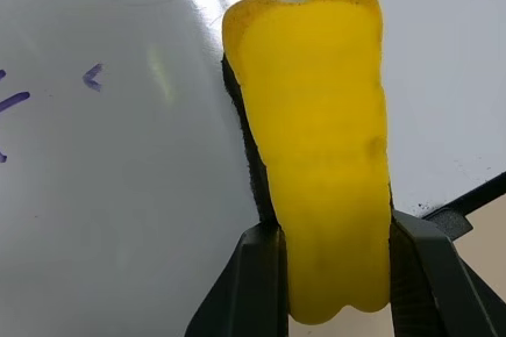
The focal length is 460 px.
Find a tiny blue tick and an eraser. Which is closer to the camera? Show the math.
Tiny blue tick: at (88, 78), depth ≈ 11.1 cm
Eraser: at (315, 179), depth ≈ 8.9 cm
Comparison: 8.9 < 11.1
Closer to the camera: eraser
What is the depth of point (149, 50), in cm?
11.2
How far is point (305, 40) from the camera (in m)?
0.088
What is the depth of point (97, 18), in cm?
11.1
